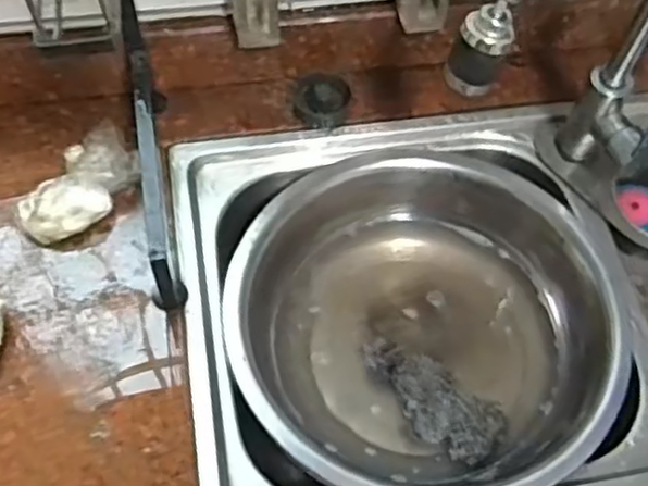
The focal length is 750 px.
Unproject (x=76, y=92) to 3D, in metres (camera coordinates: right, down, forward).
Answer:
(-0.258, -0.157, 0.794)

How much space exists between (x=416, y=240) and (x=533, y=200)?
13.5 centimetres

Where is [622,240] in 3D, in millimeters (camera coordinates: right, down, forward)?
(323, -2, 793)

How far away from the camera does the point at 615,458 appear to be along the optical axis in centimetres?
64.1

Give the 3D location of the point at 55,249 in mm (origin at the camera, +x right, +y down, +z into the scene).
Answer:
(-251, 6, 714)

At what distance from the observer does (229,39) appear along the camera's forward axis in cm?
77.3

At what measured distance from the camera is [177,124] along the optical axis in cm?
80.8

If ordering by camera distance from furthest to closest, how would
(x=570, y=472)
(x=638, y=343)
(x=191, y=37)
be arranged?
1. (x=191, y=37)
2. (x=638, y=343)
3. (x=570, y=472)

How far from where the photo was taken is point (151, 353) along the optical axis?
67.8cm

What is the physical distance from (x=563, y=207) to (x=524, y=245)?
62 mm

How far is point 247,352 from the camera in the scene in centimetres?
67.8

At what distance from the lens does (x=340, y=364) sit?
764mm

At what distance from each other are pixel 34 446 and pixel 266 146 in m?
0.370

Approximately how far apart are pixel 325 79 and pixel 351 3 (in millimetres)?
86

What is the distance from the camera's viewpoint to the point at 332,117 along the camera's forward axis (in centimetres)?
80.4

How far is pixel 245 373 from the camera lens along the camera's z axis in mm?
664

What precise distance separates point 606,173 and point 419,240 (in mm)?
218

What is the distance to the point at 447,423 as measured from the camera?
0.720 metres

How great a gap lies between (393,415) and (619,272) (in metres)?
0.268

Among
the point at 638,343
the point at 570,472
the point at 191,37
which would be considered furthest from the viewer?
the point at 191,37

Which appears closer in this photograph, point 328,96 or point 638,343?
point 638,343

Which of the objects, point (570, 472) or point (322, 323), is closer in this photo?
point (570, 472)
